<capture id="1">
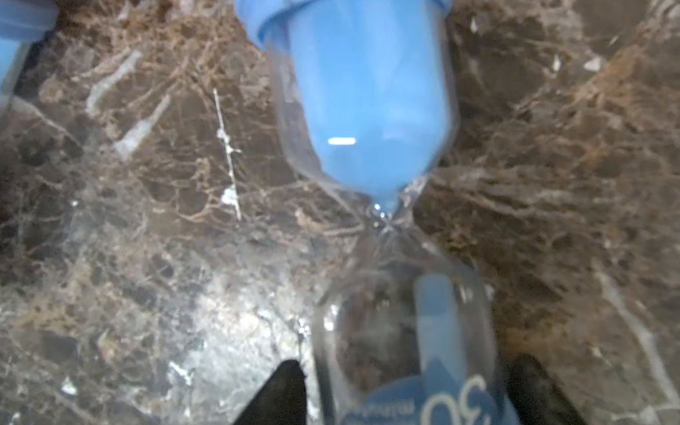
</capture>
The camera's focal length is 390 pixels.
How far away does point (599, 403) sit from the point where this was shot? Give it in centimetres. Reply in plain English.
Approximately 9.2 cm.

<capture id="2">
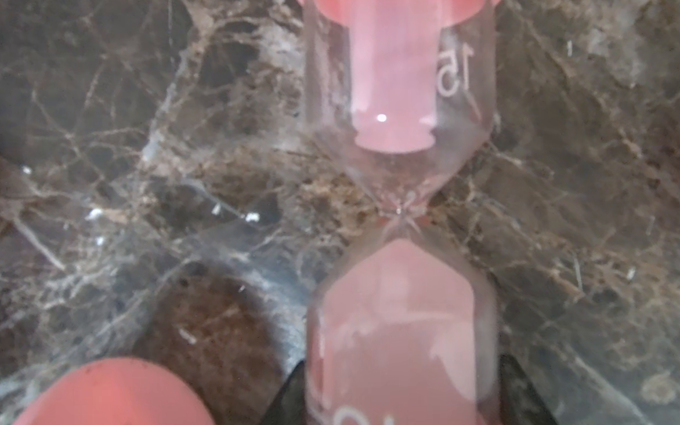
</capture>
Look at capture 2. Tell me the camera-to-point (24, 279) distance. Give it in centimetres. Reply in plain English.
About 11.7 cm.

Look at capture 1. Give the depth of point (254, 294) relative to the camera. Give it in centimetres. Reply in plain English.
Close to 11.9 cm.

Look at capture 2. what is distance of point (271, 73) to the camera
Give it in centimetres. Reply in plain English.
Point (271, 73) sits about 10.0 cm away.

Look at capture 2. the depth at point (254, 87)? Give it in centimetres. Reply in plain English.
10.1 cm or so.

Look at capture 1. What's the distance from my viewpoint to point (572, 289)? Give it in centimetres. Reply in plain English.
Estimated at 9.1 cm.

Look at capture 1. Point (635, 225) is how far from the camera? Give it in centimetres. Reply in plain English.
8.4 cm, roughly.

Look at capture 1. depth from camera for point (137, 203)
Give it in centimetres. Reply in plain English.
About 12.7 cm from the camera.

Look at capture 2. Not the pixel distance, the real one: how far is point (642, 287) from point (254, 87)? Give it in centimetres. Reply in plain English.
It comes to 10.9 cm.

